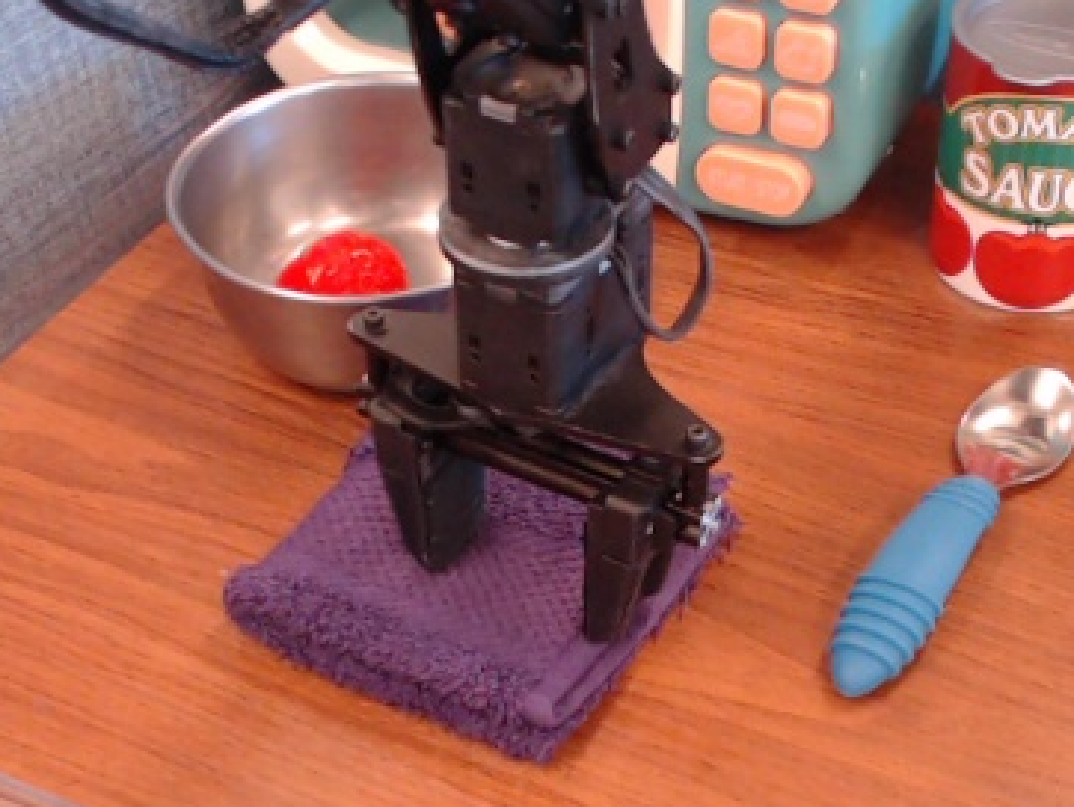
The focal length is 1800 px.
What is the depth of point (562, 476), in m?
0.442
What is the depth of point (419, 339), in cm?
44.5
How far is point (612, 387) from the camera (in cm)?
43.3
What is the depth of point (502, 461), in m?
0.450
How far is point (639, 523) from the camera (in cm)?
42.6
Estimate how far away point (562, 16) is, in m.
0.345
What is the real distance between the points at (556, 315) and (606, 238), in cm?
2.0
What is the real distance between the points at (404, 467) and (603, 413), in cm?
6.0
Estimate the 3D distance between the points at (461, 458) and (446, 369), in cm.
4.2
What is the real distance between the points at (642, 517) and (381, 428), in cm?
7.4
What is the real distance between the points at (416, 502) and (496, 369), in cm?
5.6
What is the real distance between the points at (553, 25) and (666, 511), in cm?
12.5
